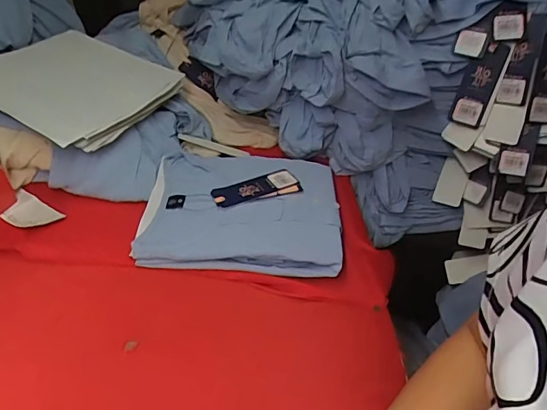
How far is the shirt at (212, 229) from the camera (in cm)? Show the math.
Endpoints: (143, 211), (341, 224)
Actual size ≈ 27.0 cm
Size in the image = √((341 − 143)² + (224 − 211)²) = 198 px
Focal length ≈ 460 px
Depth = focal length × actual size ÷ size in the image = 460 × 27.0 ÷ 198 = 62.7 cm
